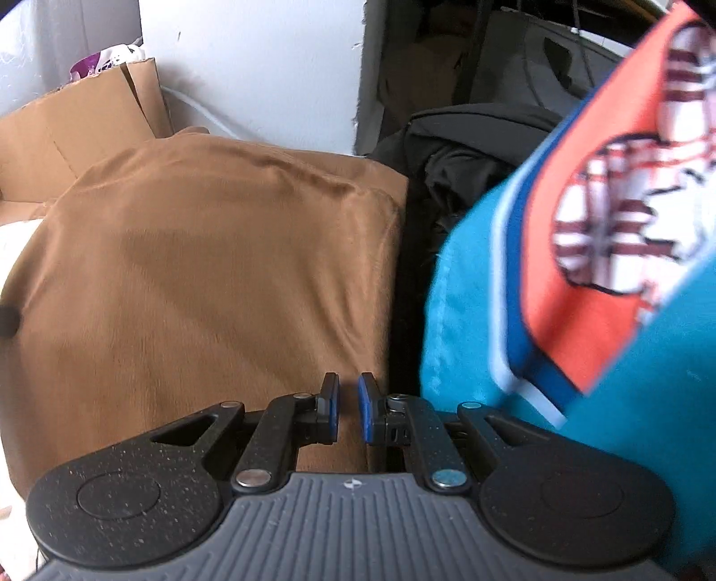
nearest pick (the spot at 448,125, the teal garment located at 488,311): teal garment located at 488,311
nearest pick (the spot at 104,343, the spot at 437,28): spot at 104,343
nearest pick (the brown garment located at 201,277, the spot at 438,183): brown garment located at 201,277
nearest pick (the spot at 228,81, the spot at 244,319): spot at 244,319
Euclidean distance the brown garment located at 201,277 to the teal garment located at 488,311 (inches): 6.2
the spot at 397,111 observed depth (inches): 19.4
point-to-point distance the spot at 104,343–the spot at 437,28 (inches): 27.3
